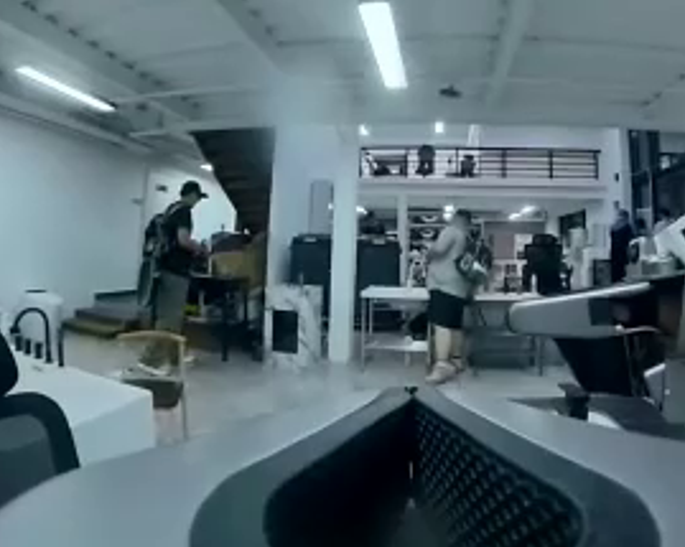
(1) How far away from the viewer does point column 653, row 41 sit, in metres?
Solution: Approximately 2.089 m
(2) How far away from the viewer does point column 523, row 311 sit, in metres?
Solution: Approximately 0.241 m
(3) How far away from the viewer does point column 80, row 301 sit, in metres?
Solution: Approximately 5.035 m
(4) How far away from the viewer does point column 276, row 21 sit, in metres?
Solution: Approximately 2.592 m
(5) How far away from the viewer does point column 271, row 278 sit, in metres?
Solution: Approximately 4.513 m
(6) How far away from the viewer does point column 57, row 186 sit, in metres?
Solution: Approximately 4.361 m
